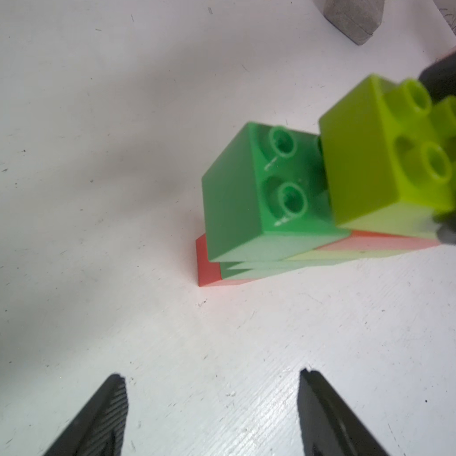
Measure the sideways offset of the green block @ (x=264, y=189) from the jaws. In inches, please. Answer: 0.5 in to the right, roughly.
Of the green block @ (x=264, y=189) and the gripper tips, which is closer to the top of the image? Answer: The green block @ (x=264, y=189) is closer to the top edge than the gripper tips.
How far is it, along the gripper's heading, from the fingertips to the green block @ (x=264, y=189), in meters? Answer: 0.017 m from the fingertips.
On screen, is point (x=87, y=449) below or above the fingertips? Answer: In the shot, point (x=87, y=449) is below the fingertips.
